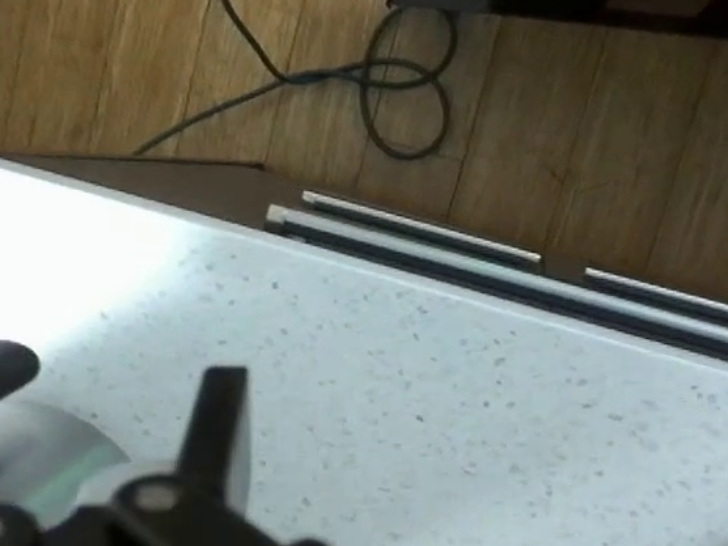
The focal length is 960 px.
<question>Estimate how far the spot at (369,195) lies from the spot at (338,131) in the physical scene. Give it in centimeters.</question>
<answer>10.1</answer>
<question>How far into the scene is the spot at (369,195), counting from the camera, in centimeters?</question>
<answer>137.1</answer>
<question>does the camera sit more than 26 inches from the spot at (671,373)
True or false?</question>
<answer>false</answer>
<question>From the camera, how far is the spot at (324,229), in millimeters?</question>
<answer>515</answer>
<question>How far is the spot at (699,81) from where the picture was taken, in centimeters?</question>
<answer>127.9</answer>
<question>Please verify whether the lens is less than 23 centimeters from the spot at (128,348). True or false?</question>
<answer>false</answer>
